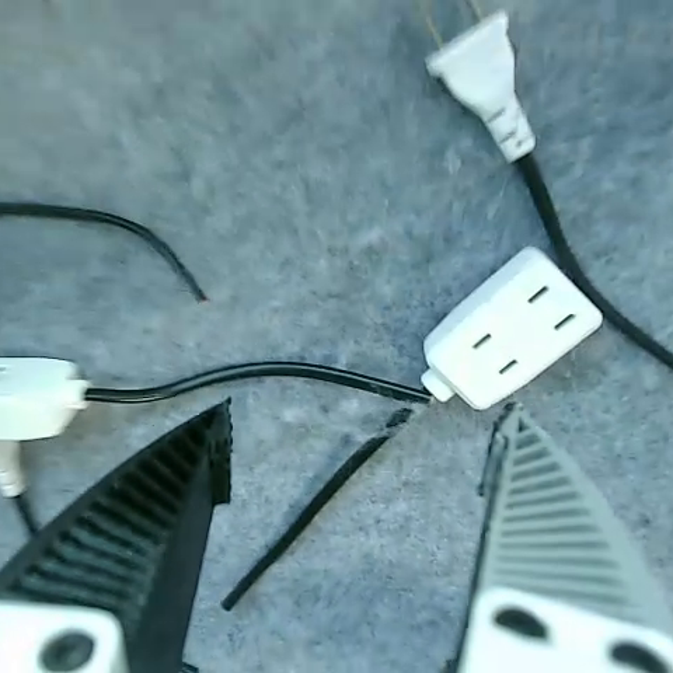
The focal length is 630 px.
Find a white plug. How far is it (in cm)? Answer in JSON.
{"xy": [529, 314], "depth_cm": 20.6}
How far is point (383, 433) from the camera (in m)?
0.243
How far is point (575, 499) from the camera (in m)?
0.098
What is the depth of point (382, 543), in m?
0.253
